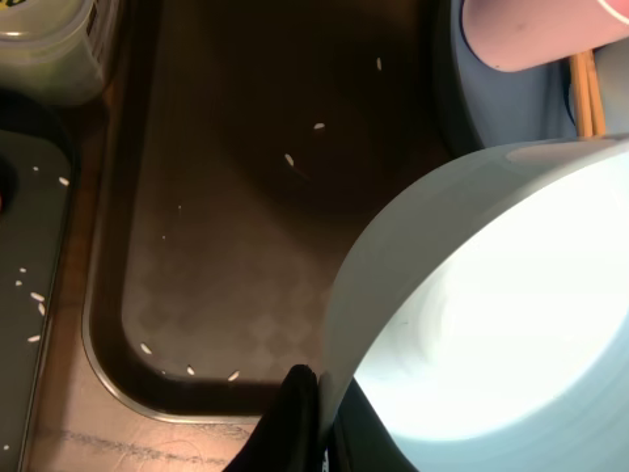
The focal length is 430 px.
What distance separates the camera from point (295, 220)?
0.219 meters

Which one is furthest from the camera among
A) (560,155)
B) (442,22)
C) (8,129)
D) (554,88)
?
(554,88)

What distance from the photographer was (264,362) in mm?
216

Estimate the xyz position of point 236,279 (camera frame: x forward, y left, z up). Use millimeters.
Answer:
(211, 39, -22)

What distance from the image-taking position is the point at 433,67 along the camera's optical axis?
228mm

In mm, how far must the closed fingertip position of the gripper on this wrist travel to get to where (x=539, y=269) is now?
73

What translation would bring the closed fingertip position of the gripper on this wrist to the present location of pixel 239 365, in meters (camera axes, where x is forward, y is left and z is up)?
(0.117, 0.037, -0.031)

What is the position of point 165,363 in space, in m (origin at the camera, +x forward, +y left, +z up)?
(0.202, 0.071, -0.061)

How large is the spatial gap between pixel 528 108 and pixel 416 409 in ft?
0.703

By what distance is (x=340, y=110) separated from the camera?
225 millimetres

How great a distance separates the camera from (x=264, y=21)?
0.213 m

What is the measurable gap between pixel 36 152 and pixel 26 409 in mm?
112

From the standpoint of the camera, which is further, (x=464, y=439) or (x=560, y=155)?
(x=464, y=439)

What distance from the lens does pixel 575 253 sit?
0.117 m

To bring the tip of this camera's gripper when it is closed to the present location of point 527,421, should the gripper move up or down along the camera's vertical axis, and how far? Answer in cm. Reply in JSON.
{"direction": "down", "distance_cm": 2.5}

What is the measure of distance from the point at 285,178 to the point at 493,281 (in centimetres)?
12.4

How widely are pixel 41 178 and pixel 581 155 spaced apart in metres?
0.201

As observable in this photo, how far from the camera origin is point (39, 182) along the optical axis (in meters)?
0.185

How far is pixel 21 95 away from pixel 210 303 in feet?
0.398

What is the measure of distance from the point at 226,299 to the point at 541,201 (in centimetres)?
14.9

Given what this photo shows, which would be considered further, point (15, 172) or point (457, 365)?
point (15, 172)

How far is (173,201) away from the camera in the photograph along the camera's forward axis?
0.661 feet

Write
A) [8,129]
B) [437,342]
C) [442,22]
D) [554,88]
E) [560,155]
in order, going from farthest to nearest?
[554,88]
[442,22]
[8,129]
[437,342]
[560,155]

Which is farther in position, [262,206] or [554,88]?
[554,88]

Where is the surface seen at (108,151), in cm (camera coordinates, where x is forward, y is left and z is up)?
(18.9, 9.2, 3.8)

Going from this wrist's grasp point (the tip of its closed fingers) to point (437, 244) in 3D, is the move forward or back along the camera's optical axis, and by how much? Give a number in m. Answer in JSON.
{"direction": "back", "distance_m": 0.027}

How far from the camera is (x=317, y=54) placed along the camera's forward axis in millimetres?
221
